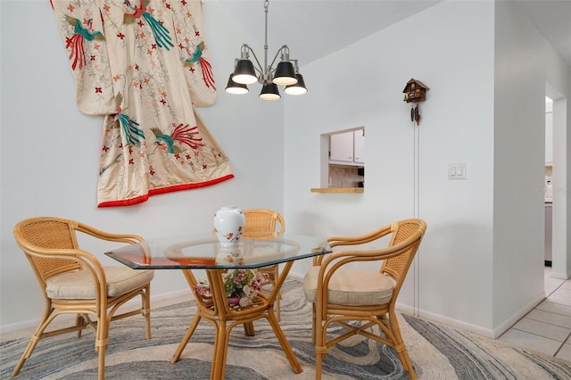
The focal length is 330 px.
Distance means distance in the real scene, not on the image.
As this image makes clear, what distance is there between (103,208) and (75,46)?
4.00 feet

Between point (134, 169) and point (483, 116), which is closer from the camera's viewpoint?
point (483, 116)

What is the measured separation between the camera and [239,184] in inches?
133

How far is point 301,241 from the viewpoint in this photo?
6.33 feet

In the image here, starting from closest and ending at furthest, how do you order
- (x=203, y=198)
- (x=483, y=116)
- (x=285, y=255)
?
(x=285, y=255) → (x=483, y=116) → (x=203, y=198)

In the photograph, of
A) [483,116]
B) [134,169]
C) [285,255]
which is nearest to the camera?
[285,255]

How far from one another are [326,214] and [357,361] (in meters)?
1.63

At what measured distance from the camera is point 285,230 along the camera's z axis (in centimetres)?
378

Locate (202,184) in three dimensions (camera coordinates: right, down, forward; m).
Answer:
(-0.78, -0.05, 3.08)

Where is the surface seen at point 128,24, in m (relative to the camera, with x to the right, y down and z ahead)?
(-1.27, -1.34, 2.64)

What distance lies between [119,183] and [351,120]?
6.77ft

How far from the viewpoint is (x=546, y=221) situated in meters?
4.05

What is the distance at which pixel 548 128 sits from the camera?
4.18 metres

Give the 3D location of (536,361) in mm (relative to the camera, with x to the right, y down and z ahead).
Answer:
(1403, 960, 1827)

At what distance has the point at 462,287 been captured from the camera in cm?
228

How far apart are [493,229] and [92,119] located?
2989mm

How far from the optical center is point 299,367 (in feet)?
5.62

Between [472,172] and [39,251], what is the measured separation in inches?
102

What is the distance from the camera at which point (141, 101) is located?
2.72 m

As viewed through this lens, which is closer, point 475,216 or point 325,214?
point 475,216

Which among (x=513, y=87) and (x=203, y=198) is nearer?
(x=513, y=87)

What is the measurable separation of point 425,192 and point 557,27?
1817mm

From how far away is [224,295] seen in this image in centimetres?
159
